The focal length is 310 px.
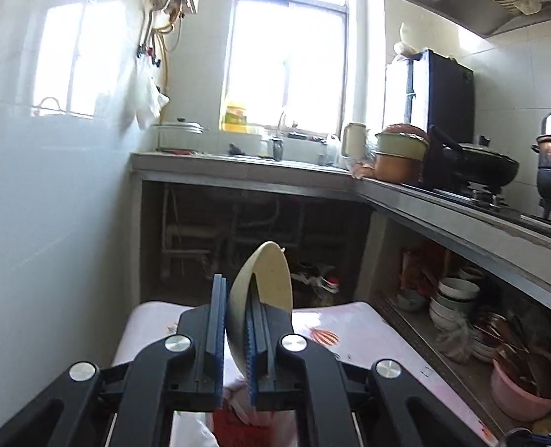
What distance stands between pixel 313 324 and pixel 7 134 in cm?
73.0

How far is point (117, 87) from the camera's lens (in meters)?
0.828

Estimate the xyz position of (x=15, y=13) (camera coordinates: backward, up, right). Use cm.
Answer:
(-26.6, 35.1, -40.9)

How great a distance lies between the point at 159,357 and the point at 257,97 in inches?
73.83

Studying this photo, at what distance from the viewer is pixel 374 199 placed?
1.102 metres

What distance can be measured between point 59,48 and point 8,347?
62.1 cm

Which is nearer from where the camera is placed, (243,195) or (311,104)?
(243,195)

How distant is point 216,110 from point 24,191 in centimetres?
135.1

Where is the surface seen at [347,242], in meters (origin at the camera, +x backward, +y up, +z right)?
(-1.664, -0.106, 0.400)

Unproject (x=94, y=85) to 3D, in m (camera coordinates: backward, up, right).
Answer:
(-0.659, 0.377, -0.480)

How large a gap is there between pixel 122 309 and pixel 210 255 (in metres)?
0.659

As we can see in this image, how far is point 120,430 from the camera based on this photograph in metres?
0.047

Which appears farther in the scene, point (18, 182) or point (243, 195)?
point (243, 195)

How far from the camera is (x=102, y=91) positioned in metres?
0.721

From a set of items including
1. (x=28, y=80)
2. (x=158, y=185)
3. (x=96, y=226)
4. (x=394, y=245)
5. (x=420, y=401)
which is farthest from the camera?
(x=158, y=185)

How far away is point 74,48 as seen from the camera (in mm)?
501

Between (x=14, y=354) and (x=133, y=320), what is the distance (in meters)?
0.275

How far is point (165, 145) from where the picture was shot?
1412mm

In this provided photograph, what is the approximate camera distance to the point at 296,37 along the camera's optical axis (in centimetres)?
172.9

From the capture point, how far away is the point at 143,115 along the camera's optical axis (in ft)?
3.307

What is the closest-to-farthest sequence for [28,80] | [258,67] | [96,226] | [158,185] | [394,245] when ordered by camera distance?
[28,80] → [96,226] → [394,245] → [158,185] → [258,67]

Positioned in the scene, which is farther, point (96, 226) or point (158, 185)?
point (158, 185)

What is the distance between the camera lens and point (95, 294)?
83.3 cm
